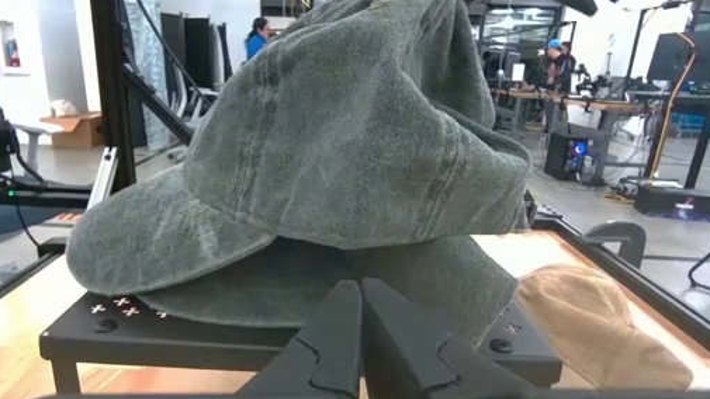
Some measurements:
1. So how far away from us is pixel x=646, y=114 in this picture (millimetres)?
4385 mm
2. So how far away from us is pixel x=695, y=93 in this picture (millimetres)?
4061 mm
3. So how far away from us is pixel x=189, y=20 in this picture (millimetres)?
5147 mm
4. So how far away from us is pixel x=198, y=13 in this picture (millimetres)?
5133 mm
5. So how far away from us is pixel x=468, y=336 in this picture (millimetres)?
181 mm
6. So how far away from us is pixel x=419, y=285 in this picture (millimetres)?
185 mm
